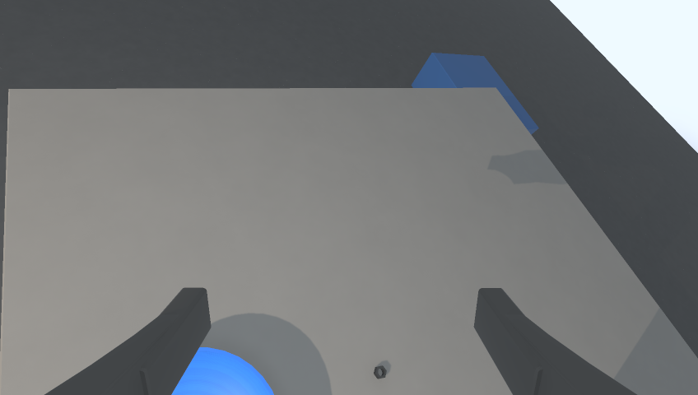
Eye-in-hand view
The nut at column 383, row 372 appears at a camera distance of 39.8 centimeters.
In this image, pixel column 143, row 52 is behind pixel column 109, row 221 by roughly 117.4 centimeters.
Weighing pixel column 527, row 118 against pixel column 453, row 313 for camera distance, the nearer is pixel column 453, row 313.
Looking through the camera, pixel column 583, row 270 is about 62.1 centimeters away.
By my estimate, pixel column 2, row 39 is 133.7 centimeters from the camera.
